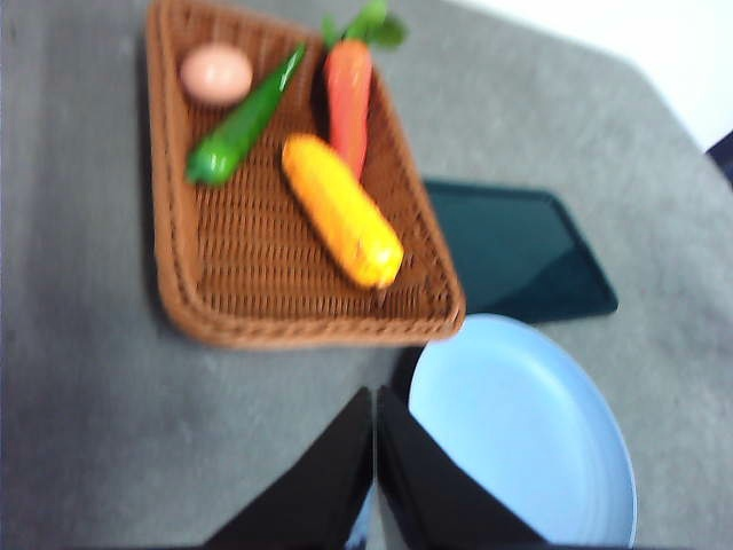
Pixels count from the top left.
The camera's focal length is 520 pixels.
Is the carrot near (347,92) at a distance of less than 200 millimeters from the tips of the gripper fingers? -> no
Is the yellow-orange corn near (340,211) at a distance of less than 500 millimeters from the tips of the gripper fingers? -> yes
